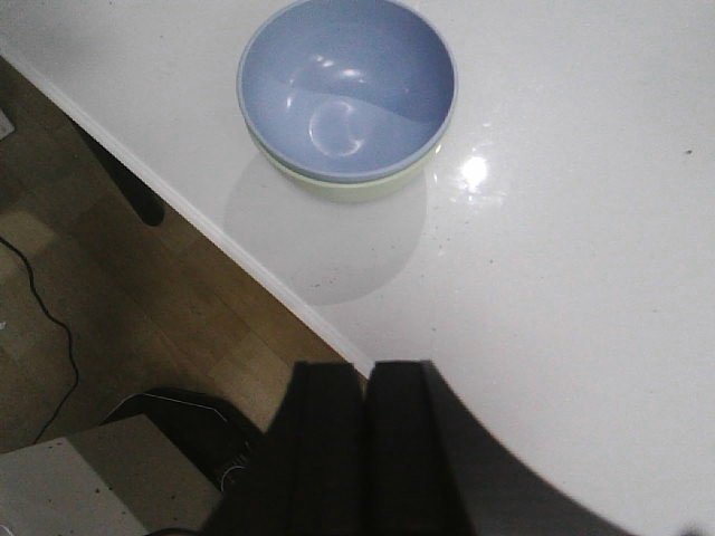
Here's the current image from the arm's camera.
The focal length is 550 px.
the surface at (137,478) depth value (inches):
29.1
proximity winner the surface at (20,113) vs the surface at (455,273):
surface at (455,273)
distance the surface at (629,468) to the surface at (20,113) (inches):
60.1
the surface at (534,408) camera distance (inches):
12.9
the surface at (372,390) observed depth (inches):
3.9
